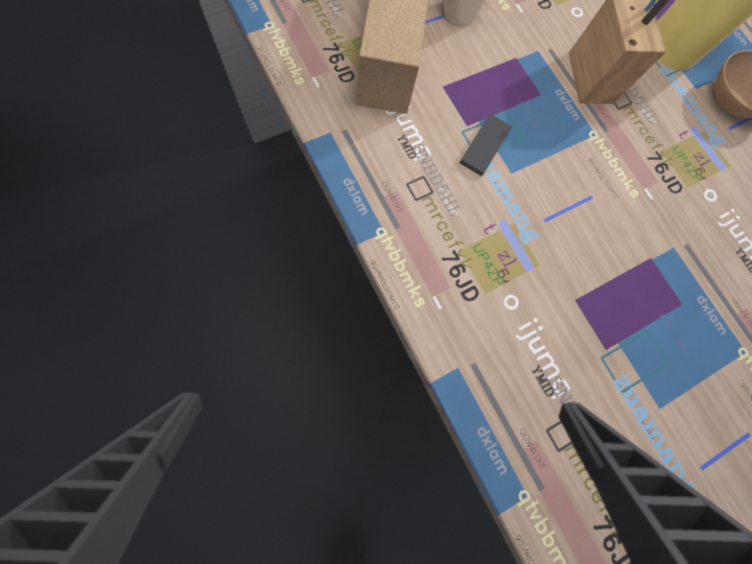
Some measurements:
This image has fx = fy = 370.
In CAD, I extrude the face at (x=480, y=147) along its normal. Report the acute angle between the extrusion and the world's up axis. 0 deg.
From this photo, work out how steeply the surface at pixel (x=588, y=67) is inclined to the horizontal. 90 deg.
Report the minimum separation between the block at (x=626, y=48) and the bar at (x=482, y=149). 99 millimetres.
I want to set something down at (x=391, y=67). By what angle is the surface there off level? 89 deg.
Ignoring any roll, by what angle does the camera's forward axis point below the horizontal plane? 76 deg.
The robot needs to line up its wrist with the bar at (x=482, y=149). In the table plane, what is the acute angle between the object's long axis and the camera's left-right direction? 59 deg.
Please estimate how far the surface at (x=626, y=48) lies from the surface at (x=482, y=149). 163 millimetres.
